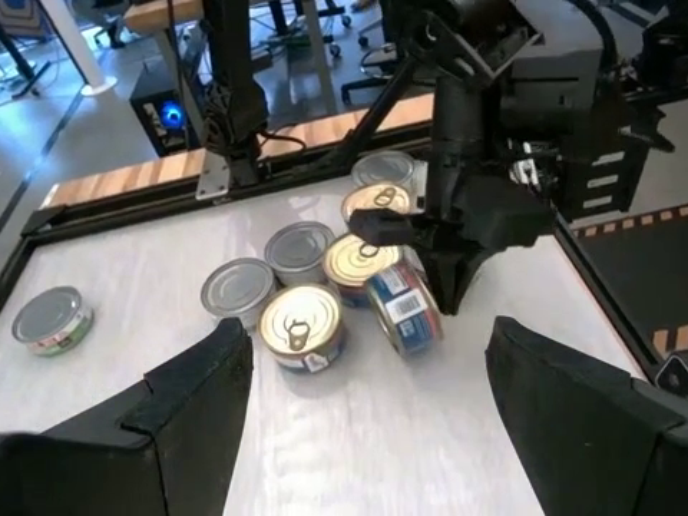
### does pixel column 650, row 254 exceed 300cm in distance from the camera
no

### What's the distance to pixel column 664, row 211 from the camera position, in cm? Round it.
170cm

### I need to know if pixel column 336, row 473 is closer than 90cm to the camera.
yes

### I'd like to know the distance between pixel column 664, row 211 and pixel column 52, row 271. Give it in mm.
1900mm

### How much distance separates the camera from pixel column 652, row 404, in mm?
66mm

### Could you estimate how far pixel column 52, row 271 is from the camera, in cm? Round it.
67cm

